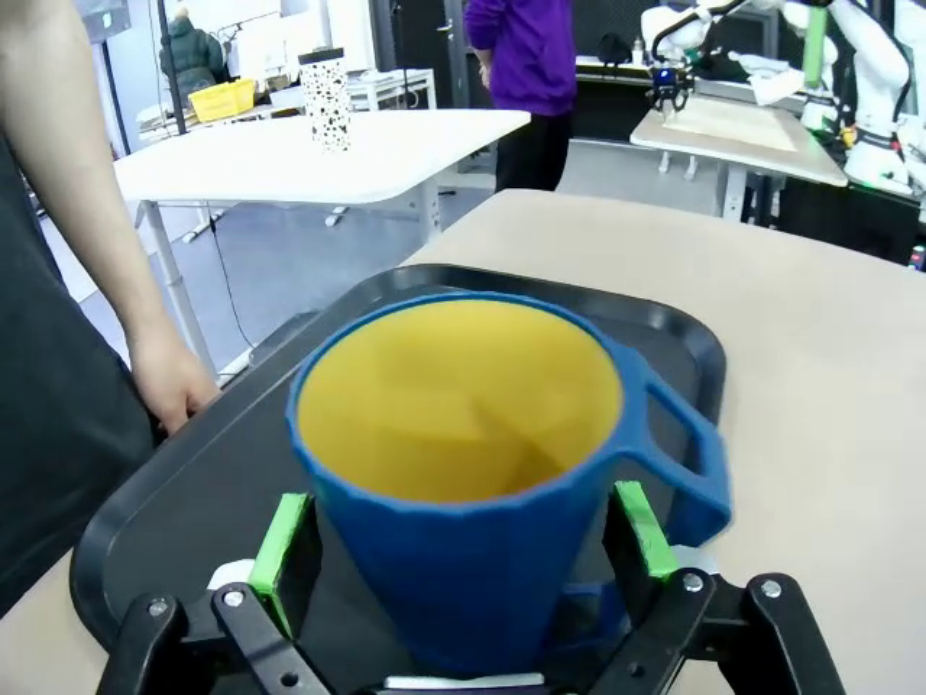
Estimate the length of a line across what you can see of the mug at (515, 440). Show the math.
Physical size ≈ 8.3 cm
Endpoints: (354, 557), (637, 353)
Size in the image = sqrt((637 - 354)^2 + (557 - 353)^2) = 349 px
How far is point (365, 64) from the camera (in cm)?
459.5
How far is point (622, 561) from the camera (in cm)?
11.8
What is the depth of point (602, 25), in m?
3.307
